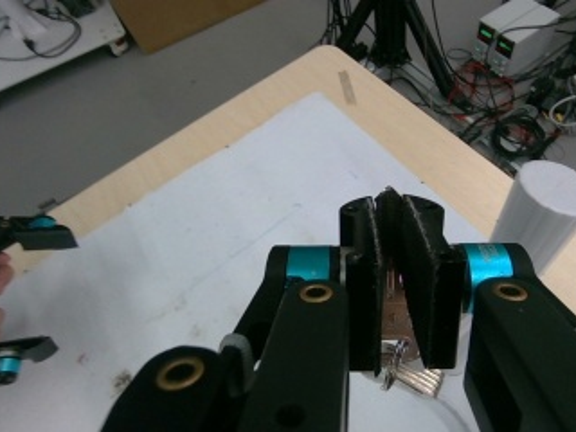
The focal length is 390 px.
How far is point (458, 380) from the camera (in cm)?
30.1
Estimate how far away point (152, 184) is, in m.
0.48
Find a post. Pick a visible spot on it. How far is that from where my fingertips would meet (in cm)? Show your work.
Where the fingertips would meet: at (377, 238), depth ≈ 11.2 cm
Post: at (553, 202), depth ≈ 9.4 cm
Forward = object depth − fingertip depth = 9.4 − 11.2 = -1.8 cm
Right of the fingertips ≈ 4.1 cm
Down from the fingertips ≈ -1.0 cm
Distance = √(forward² + right² + down²) = √((-1.8)² + 4.1² + (-1.0)²) = 4.6 cm
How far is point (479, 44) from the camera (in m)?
1.37
